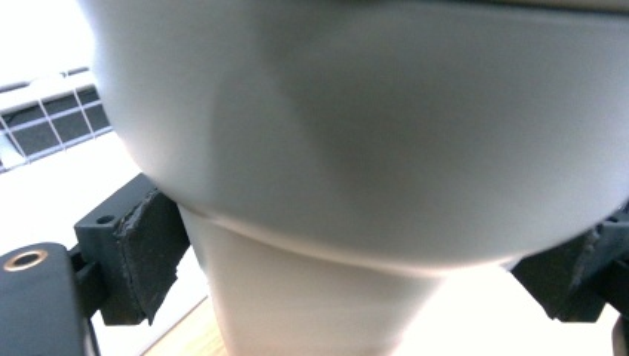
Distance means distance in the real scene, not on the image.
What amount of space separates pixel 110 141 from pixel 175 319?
289mm

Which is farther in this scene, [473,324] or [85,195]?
[85,195]

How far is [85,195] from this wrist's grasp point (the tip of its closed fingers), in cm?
34.1

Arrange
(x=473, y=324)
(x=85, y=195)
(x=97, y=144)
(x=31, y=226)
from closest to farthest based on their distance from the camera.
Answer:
(x=473, y=324), (x=31, y=226), (x=85, y=195), (x=97, y=144)

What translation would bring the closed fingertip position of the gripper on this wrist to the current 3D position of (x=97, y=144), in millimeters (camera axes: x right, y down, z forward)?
(-290, -49, 300)

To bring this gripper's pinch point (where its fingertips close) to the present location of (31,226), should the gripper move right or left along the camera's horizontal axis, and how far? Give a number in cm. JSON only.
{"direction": "left", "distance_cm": 27.6}

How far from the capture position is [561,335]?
0.826 ft

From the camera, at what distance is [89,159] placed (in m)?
0.386

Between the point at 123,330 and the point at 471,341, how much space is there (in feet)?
0.832

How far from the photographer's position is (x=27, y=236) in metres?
0.291

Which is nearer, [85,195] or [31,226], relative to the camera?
[31,226]

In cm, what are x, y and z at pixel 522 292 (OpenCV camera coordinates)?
(18.5, 10.2, 28.1)

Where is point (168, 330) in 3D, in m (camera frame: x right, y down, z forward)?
(-0.106, 0.111, 0.233)

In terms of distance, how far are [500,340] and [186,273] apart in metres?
0.252

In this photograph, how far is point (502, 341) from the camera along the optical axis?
0.805ft

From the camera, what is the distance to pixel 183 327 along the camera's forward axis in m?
0.238

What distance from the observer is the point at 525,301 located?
0.900 ft

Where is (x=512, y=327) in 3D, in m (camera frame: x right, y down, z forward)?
(0.160, 0.120, 0.255)

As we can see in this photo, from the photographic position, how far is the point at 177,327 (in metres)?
0.237

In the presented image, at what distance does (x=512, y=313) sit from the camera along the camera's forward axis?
0.264 metres

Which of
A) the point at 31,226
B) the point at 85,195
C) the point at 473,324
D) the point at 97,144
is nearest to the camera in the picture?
the point at 473,324

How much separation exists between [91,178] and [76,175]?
1.9 cm

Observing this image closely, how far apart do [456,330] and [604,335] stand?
0.120m

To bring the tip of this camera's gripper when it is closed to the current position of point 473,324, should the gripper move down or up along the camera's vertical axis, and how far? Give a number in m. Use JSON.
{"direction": "down", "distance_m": 0.111}

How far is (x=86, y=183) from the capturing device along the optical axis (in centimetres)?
35.4

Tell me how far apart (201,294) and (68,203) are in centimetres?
19.3
